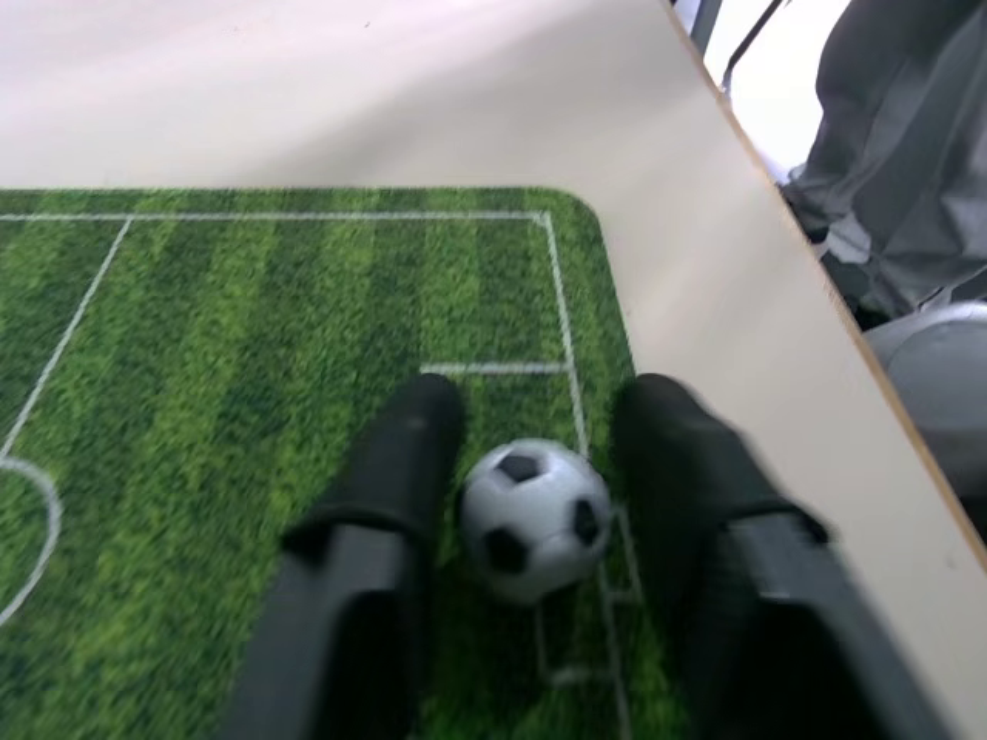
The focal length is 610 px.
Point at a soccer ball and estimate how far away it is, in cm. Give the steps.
Location: (532, 515)
Endpoints: (498, 447), (569, 583)
Size in pixels = sqrt((569 - 498)^2 + (583 - 447)^2) = 153 px
Actual size: about 2.1 cm
Distance = focal length * actual size / size in pixels = 610 * 2.1 / 153 = 8.4 cm
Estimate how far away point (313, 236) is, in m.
0.149
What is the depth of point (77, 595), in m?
0.096
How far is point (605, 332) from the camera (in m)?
0.132
